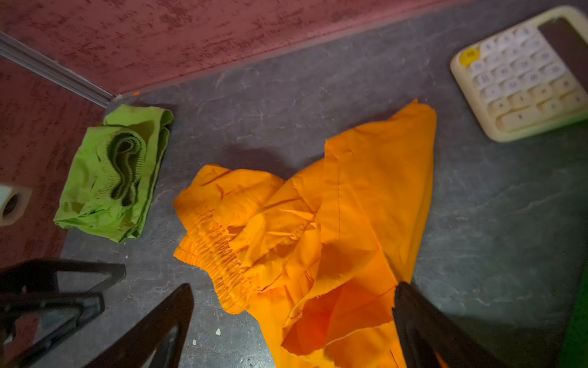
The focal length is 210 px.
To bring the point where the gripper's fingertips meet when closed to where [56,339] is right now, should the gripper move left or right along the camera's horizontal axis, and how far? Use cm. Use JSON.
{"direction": "left", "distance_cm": 16.5}

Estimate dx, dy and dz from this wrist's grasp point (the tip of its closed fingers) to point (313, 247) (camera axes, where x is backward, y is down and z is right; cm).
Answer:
(-14.3, 2.3, 2.8)

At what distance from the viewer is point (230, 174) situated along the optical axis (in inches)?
11.85

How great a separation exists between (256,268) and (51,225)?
2.214 ft

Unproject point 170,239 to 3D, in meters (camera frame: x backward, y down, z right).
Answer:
(-0.401, 0.111, -0.234)

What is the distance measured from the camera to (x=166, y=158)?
0.465 meters

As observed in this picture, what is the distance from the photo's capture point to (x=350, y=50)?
359 mm

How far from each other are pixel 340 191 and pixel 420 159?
9.9cm

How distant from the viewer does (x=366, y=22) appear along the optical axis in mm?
361

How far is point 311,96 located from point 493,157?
0.262 meters

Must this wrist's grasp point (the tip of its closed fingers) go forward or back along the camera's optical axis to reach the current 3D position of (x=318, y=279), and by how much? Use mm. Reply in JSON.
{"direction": "forward", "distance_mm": 108}

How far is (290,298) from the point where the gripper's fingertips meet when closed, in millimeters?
157

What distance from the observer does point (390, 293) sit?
0.712ft

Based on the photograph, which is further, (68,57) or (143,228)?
(68,57)

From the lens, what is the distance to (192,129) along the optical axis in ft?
1.501

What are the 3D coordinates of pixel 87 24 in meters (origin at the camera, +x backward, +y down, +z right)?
(-0.427, -0.300, -0.421)

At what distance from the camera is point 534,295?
0.207 meters

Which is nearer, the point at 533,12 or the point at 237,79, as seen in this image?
the point at 533,12

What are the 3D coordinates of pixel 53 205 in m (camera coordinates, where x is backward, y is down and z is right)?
(-0.551, 0.066, -0.634)

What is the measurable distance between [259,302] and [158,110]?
460 millimetres

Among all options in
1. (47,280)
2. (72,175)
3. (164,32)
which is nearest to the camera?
(47,280)

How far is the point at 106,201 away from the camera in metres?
0.421

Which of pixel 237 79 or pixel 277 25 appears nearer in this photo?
pixel 277 25

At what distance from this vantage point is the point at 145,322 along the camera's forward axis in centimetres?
7.1

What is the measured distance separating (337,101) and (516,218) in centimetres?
26.2

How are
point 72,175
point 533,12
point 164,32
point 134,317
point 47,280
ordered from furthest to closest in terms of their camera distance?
point 72,175
point 164,32
point 134,317
point 533,12
point 47,280

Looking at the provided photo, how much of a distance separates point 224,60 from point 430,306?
555 millimetres
